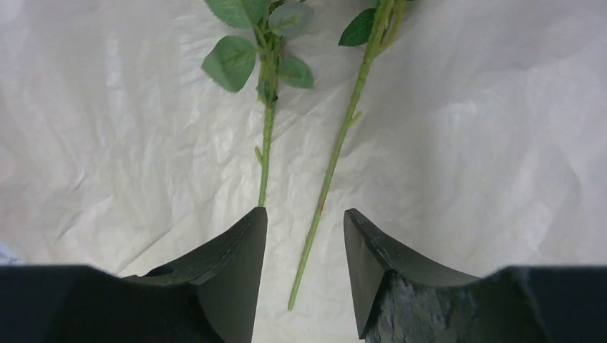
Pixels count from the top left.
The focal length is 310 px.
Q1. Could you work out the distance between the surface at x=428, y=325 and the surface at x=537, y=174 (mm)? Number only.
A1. 226

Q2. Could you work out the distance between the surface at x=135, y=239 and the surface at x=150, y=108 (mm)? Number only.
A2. 141

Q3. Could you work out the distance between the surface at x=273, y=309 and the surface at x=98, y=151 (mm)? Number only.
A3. 226

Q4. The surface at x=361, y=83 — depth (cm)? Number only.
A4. 21.0

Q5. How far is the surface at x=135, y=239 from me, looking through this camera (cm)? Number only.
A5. 30.7

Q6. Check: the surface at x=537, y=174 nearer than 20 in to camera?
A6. Yes

